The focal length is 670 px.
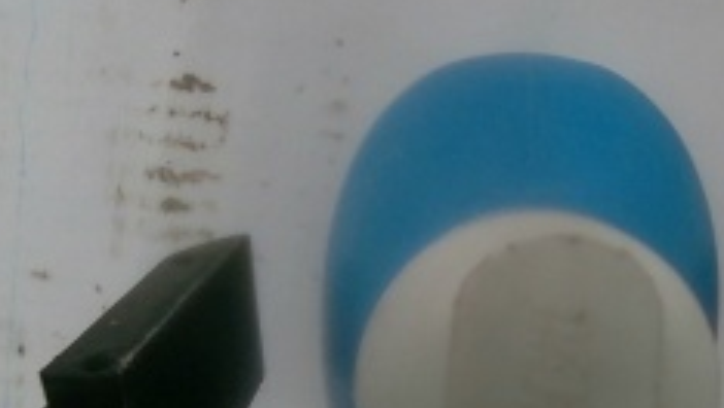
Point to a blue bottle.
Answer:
[521,162]

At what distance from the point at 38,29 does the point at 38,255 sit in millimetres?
84

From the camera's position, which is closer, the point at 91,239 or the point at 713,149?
the point at 713,149

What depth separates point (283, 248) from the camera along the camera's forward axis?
25.5cm

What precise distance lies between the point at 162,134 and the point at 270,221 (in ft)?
0.167

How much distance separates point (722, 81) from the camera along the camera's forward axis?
22.5cm

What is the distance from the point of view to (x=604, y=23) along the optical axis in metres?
0.230

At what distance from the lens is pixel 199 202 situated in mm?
259

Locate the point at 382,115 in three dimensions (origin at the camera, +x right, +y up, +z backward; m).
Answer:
(0.008, 0.031, -0.244)

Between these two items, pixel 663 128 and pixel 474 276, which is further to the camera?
pixel 663 128

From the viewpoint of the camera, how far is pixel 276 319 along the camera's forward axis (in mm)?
257

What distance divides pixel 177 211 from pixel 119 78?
0.172 ft

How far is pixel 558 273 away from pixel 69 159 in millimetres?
251

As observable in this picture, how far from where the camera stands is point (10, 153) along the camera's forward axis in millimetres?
270

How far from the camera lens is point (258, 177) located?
25.5cm

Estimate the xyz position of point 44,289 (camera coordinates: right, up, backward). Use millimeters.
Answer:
(-121, -33, -272)

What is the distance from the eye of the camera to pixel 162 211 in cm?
26.1
